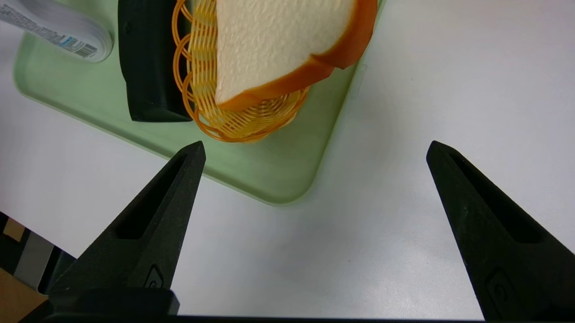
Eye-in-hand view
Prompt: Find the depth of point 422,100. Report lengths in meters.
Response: About 0.234 meters.

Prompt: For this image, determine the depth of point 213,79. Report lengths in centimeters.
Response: 24.5 centimeters, roughly.

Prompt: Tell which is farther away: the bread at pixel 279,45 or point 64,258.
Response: Probably point 64,258.

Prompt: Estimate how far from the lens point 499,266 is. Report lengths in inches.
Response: Its depth is about 2.9 inches.

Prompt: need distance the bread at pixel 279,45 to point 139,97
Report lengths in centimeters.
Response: roughly 14.6 centimeters

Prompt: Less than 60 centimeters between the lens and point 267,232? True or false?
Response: True.

